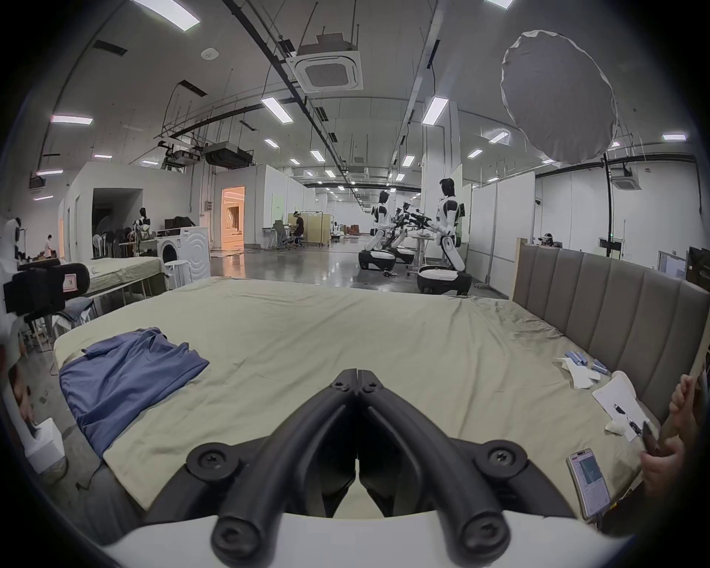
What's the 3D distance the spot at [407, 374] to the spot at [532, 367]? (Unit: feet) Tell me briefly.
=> Going straight from the spot at [407, 374] to the spot at [532, 367] covers 1.2 ft.
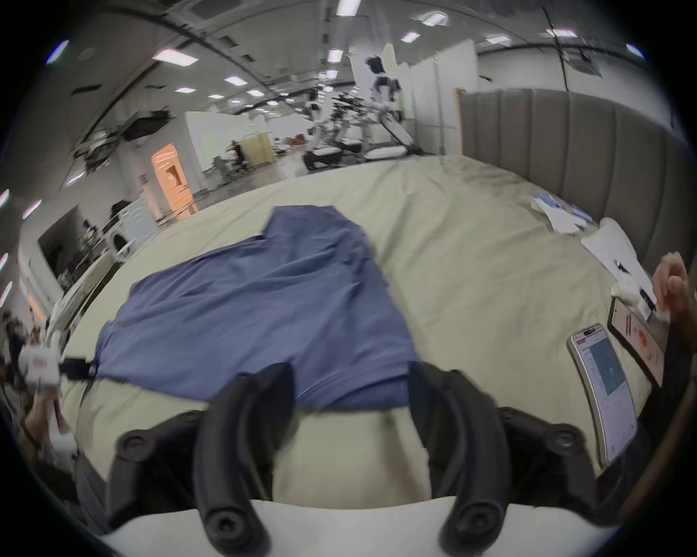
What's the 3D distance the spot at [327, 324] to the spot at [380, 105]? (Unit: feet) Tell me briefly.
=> Going straight from the spot at [327, 324] to the spot at [380, 105] covers 8.1 ft.
